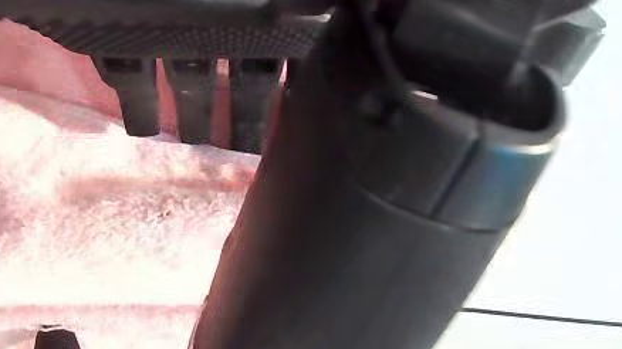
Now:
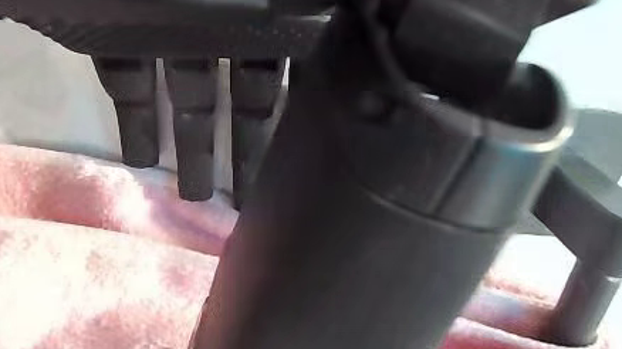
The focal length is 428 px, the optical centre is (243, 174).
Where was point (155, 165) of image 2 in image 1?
moved
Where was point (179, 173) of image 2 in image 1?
moved
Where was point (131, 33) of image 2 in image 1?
on the gripper
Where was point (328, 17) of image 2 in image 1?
on the gripper
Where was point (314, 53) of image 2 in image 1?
on the gripper
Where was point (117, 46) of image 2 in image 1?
on the gripper
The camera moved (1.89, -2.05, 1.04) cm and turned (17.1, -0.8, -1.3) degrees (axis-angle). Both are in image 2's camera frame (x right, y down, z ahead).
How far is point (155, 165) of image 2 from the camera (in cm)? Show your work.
In image 1: it moved, so can't triangulate
Depth by eye ~ 5.4 cm
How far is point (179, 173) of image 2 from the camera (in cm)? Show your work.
In image 1: it moved, so can't triangulate
Depth by eye ~ 5.7 cm
